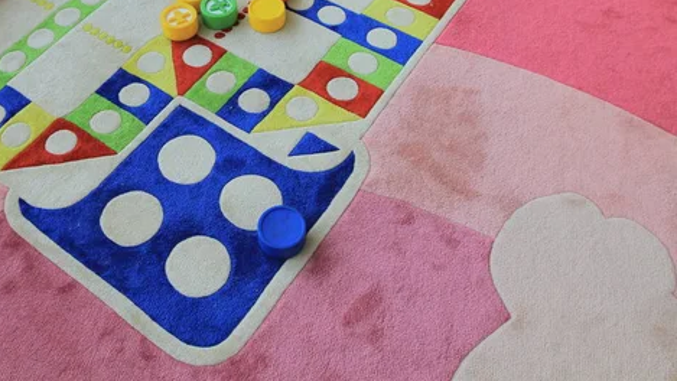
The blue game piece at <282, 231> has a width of 0.08 metres.
